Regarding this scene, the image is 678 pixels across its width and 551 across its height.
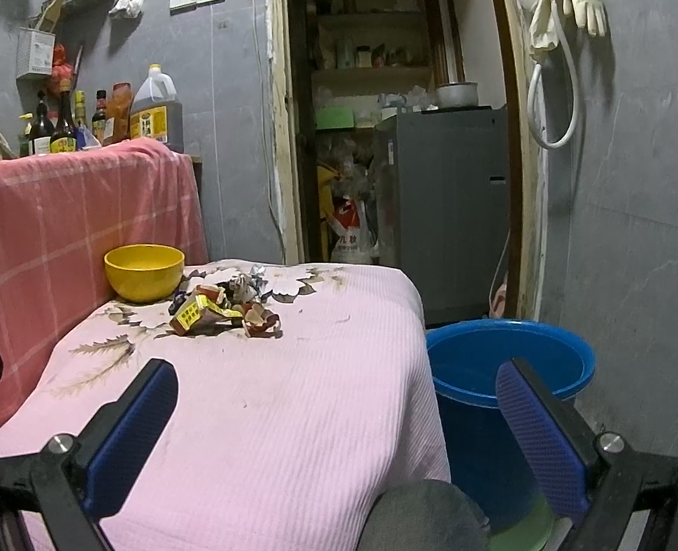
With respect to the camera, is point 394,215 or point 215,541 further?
point 394,215

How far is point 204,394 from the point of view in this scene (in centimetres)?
30.5

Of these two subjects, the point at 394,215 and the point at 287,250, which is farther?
the point at 394,215

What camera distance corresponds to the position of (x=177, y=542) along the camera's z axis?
166mm

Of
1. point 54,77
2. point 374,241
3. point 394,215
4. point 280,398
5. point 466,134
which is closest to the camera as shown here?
point 280,398

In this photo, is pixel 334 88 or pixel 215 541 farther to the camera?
pixel 334 88

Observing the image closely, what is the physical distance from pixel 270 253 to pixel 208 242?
179 mm

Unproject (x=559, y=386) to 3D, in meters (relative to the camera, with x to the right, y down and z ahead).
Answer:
(0.337, 0.173, 0.481)

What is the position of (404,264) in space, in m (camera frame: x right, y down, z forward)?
(0.247, -0.040, 1.398)

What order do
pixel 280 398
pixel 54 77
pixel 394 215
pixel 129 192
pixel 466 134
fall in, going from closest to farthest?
1. pixel 280 398
2. pixel 129 192
3. pixel 54 77
4. pixel 466 134
5. pixel 394 215

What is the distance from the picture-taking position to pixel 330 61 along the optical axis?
6.516 ft

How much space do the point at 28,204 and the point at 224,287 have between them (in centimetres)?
29.2

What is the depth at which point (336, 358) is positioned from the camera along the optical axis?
1.172 ft

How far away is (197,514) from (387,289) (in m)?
0.393

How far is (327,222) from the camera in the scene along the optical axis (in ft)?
6.279

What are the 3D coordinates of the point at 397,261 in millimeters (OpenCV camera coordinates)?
(233, -54, 1474)

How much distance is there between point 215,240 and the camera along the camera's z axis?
99.3cm

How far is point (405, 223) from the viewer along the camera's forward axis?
1.346 m

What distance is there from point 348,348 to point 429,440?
12.7 cm

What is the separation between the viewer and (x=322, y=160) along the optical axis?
1.987 m

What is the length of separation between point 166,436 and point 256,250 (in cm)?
78.3

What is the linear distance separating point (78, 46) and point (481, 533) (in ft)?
4.756

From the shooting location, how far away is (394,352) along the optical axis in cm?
36.4
